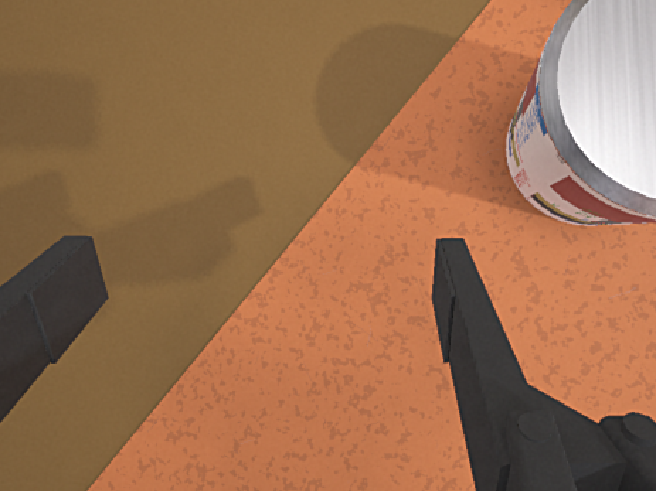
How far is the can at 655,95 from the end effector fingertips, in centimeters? 11.0cm.
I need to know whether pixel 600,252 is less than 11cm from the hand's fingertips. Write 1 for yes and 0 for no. 0
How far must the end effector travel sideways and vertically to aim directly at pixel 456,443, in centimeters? Right by 6.7cm and down by 13.7cm.
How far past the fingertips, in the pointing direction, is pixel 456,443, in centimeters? 5.2cm.
